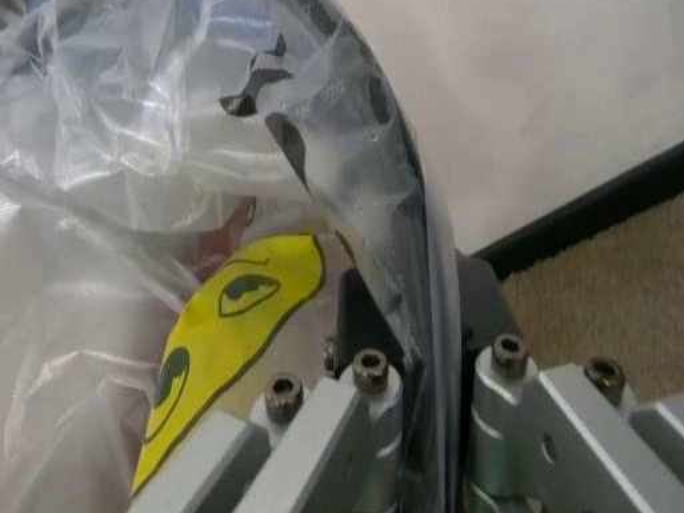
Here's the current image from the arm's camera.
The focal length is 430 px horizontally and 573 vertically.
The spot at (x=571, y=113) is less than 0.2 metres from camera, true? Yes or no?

no

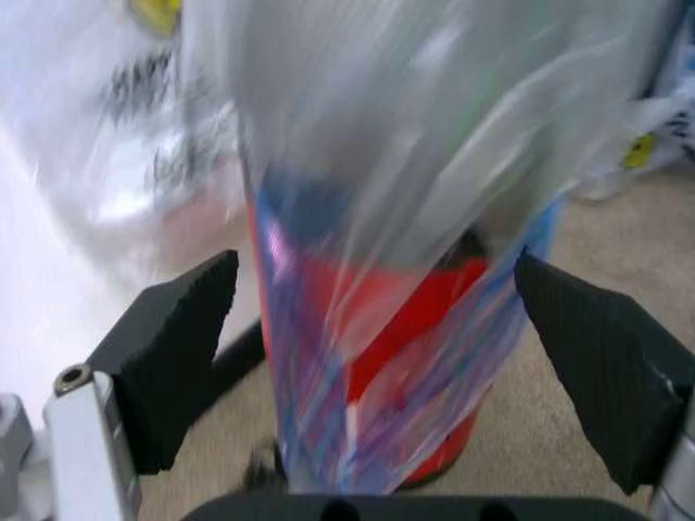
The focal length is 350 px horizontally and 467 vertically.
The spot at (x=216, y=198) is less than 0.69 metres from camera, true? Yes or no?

yes

